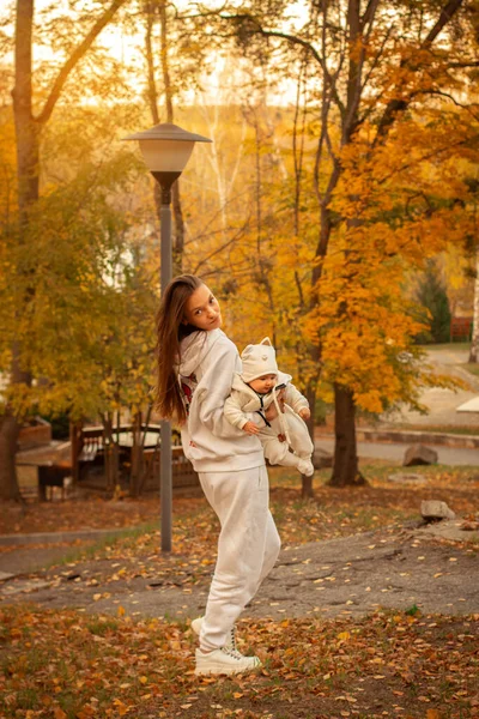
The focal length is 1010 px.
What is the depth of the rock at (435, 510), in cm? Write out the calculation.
Endpoints: (420, 514), (454, 512)
True span: about 30.0 cm
Apparent span = sqrt((454 - 420)^2 + (514 - 512)^2) = 34 px
Depth = focal length * true span / apparent span = 1010 * 30.0 / 34 = 891.2 cm
